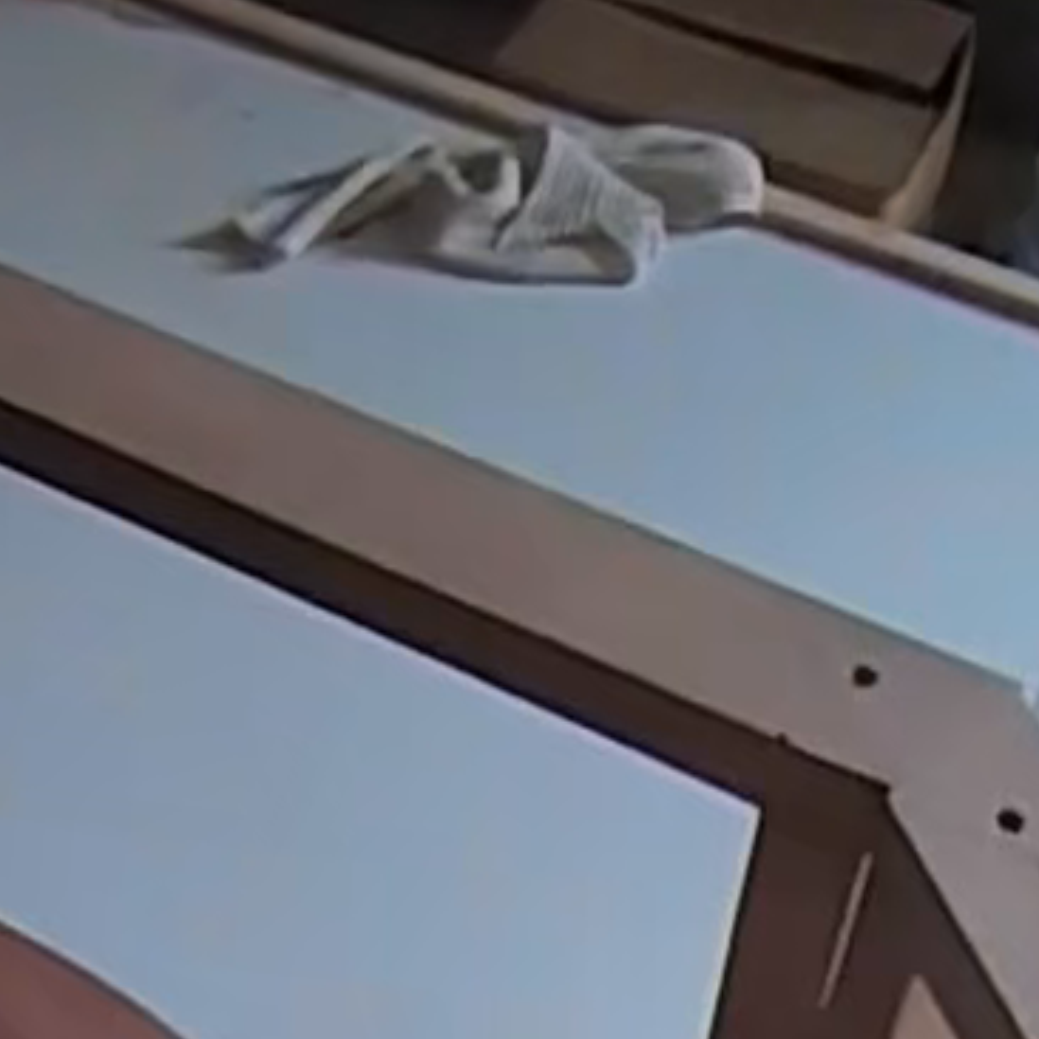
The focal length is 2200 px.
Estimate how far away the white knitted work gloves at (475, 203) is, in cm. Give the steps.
Edges: (255, 196), (761, 214)
Physical size ≈ 25.5 cm
Size in pixels = sqrt((761 - 255)^2 + (214 - 196)^2) = 506 px
Depth = focal length * physical size / size in pixels = 2200 * 25.5 / 506 = 110.9 cm
